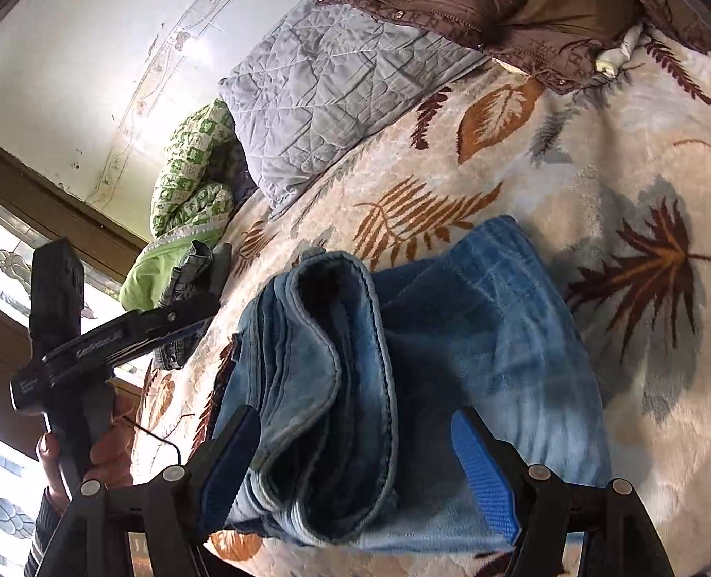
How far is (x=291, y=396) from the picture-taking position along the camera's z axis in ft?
0.576

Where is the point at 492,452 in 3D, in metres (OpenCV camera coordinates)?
(0.040, 0.046, 0.076)

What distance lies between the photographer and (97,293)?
940 millimetres

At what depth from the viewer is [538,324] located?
0.135 m

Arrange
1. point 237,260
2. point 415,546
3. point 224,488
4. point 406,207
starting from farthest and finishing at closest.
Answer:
point 237,260
point 406,207
point 415,546
point 224,488

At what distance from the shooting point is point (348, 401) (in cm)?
16.4

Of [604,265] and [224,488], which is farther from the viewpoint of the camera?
[604,265]

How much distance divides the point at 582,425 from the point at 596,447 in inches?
0.48

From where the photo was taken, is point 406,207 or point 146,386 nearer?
point 406,207

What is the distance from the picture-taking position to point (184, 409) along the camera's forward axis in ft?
1.331

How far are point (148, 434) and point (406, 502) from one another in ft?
2.070

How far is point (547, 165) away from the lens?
17.6 cm

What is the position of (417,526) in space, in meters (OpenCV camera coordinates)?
(0.028, 0.105, 0.110)

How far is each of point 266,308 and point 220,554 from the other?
0.309 m

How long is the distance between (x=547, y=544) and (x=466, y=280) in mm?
151

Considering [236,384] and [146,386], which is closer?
[236,384]

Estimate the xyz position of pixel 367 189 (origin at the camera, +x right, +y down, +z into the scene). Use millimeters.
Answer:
(15, -128, 395)

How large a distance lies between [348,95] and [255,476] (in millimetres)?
477

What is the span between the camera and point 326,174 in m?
0.531

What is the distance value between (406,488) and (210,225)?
0.704 meters

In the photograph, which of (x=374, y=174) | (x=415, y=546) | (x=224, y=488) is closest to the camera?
(x=224, y=488)

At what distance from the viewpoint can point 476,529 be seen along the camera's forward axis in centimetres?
9.3

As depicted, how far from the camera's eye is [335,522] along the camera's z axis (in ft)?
0.383
